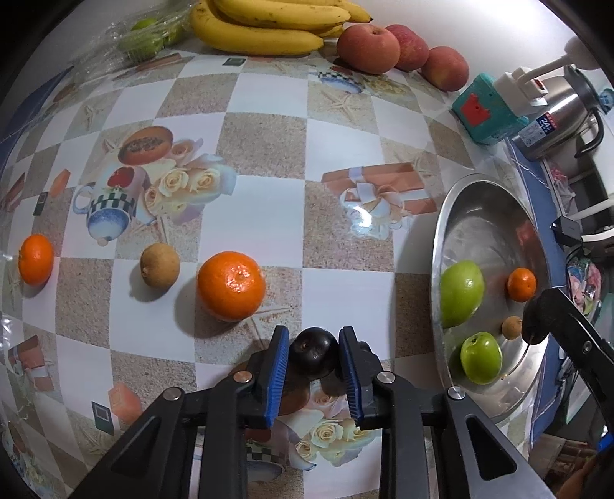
> In this image, is the dark plum narrower than 5cm? Return a boolean.
true
> Quick one: depth of the bench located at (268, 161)? Use cm.
Looks like 15.2cm.
